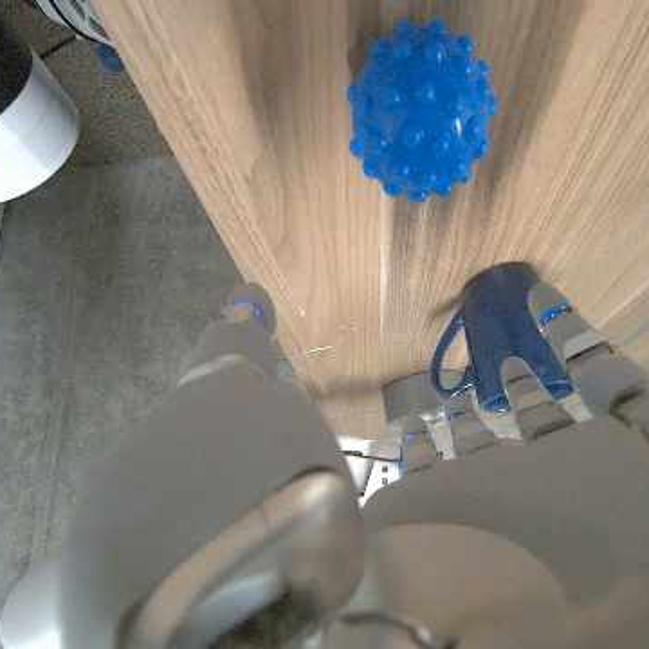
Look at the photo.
<question>If this picture were rotated 90 degrees clockwise, which of the blue spiky stress ball or the dark blue cup would be further left?</question>
<answer>the dark blue cup</answer>
<question>If this scene were split into depth-ordered layers for compositing, would the layer for the blue spiky stress ball sit above the layer for the dark blue cup?</question>
<answer>yes</answer>
<question>A rangefinder aimed at the dark blue cup accidentally measured the blue spiky stress ball instead. Is the resulting reading for the dark blue cup too low or too high?</question>
<answer>too low</answer>
